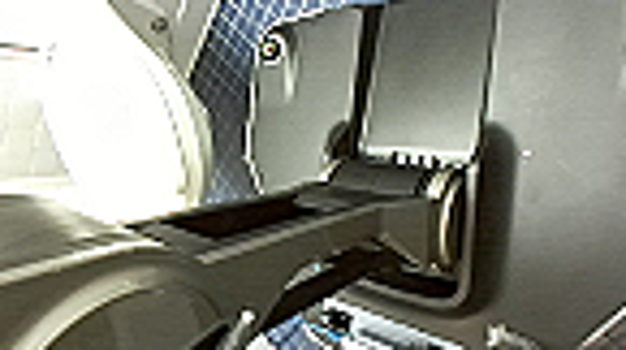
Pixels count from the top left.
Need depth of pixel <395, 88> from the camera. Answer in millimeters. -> ~584 mm
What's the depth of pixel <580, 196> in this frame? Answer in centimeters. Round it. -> ~42 cm
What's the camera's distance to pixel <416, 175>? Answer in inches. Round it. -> ~18 in
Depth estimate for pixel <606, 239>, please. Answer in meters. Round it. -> ~0.41 m
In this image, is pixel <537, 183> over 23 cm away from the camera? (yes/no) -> Yes
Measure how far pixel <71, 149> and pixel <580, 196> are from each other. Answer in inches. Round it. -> ~40 in
